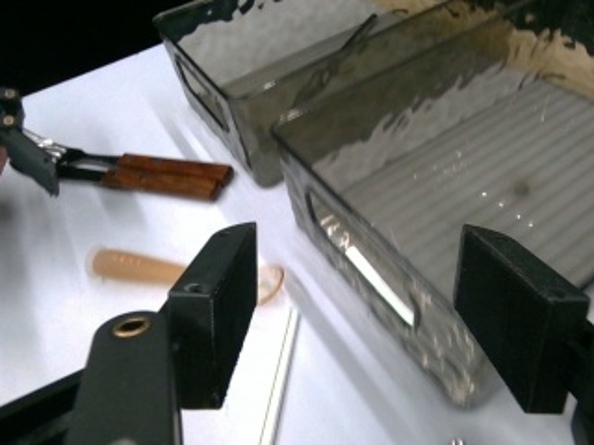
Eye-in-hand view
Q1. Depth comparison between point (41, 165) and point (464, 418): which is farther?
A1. Point (41, 165)

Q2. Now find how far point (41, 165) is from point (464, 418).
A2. 26.6 centimetres

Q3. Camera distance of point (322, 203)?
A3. 19.4 centimetres

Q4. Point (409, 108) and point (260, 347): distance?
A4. 17.6 centimetres

